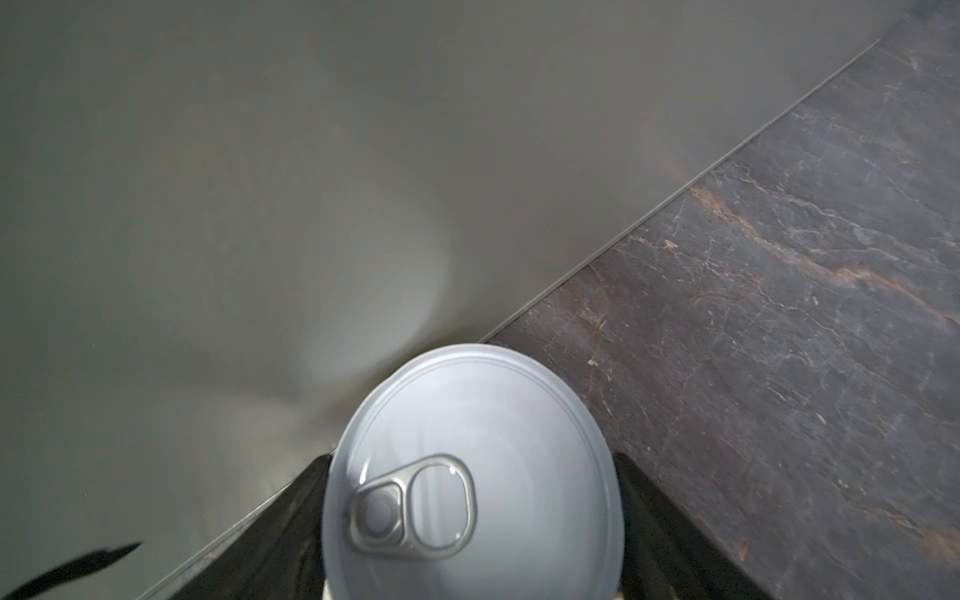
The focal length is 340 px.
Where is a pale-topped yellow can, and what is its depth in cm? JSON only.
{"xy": [470, 468], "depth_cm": 9.1}
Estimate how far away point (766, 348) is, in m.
0.164
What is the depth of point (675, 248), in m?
0.184
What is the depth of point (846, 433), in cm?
15.0
